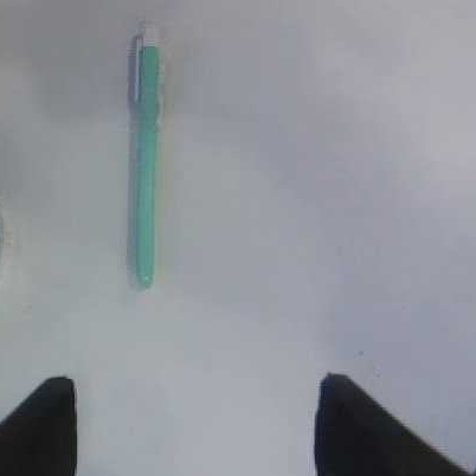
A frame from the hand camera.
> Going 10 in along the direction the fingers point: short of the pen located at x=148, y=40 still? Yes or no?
No
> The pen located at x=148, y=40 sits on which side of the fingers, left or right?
It's left for the pen located at x=148, y=40.
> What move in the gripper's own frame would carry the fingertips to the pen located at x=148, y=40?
It's 0.8 in to the left, 2.9 in up and 8.2 in forward in the gripper's frame.
